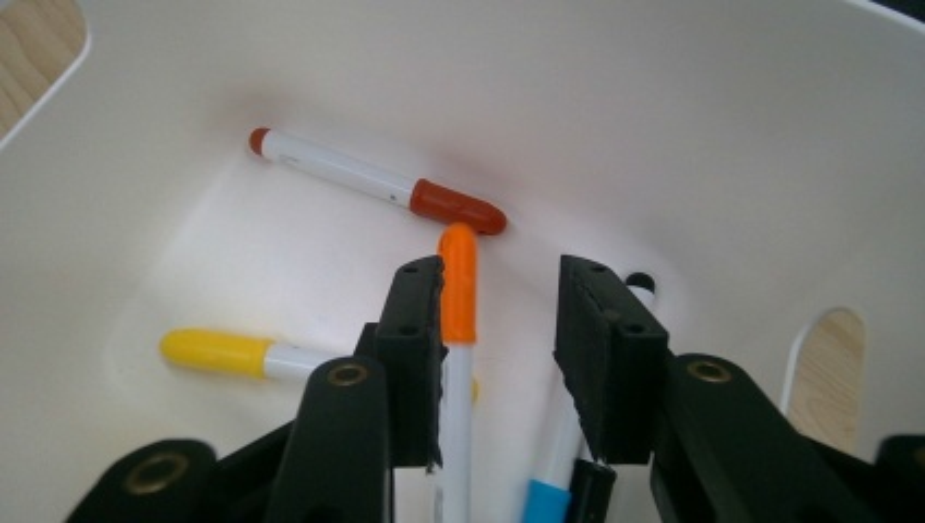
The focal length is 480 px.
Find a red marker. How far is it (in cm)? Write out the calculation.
Pixel: (435, 201)
Edges: (251, 134), (503, 227)
Apparent size = √((503 - 251)² + (227 - 134)²) = 269 px
Actual size ≈ 13.3 cm
Depth = focal length × actual size / apparent size = 480 × 13.3 / 269 = 23.7 cm
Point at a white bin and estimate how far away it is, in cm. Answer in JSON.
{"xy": [686, 136], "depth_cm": 15.8}
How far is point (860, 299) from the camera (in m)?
0.126
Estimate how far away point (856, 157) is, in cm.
12.9
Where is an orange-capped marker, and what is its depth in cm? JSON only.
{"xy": [457, 249], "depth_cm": 21.7}
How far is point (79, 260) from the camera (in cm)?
18.7
